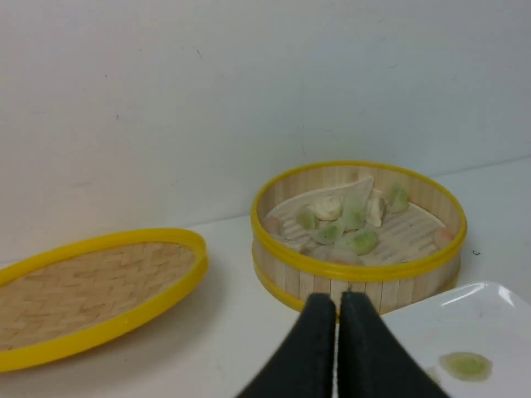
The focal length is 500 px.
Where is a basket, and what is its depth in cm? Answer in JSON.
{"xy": [293, 274], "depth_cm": 52.2}
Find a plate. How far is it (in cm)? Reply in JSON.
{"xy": [477, 319], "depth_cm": 54.9}
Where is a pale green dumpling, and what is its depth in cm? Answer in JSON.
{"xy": [399, 199], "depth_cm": 67.8}
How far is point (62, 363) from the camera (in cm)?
47.1
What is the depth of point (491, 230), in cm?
72.7
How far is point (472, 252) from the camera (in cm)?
67.5
